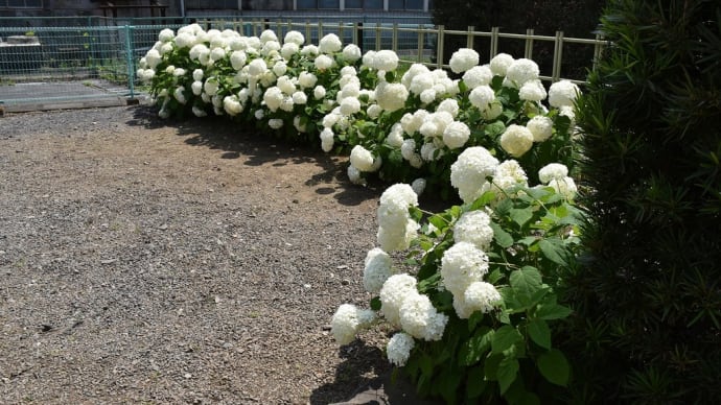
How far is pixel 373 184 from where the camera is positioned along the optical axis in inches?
226

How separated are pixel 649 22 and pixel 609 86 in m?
0.20

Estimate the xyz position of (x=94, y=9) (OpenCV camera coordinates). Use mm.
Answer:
(-7626, -5529, 19172)

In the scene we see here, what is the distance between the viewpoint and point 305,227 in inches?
191

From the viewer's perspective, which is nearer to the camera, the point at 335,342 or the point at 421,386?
the point at 421,386

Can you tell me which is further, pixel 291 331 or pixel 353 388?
pixel 291 331

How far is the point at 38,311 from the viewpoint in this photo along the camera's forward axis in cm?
366

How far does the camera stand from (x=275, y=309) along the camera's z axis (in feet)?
11.8

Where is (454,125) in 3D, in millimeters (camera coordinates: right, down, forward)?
(646, -531, 4621)

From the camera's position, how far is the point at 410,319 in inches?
92.3

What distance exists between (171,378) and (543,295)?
1754mm

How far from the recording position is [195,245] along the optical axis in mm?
4523

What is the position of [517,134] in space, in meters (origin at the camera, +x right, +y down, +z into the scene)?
(0.98, -0.42, 4.15)

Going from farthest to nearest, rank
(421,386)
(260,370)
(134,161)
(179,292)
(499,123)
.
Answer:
(134,161) > (499,123) > (179,292) > (260,370) > (421,386)

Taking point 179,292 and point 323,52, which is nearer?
point 179,292

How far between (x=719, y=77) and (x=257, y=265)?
122 inches

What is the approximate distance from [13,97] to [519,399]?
10890 mm

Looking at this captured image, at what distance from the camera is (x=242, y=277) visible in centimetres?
402

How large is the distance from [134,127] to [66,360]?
19.6ft

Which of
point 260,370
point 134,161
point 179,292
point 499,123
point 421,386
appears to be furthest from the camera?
point 134,161

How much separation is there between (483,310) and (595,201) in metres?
0.54

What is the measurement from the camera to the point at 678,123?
1.59 metres

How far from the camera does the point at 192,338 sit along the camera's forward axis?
3318mm
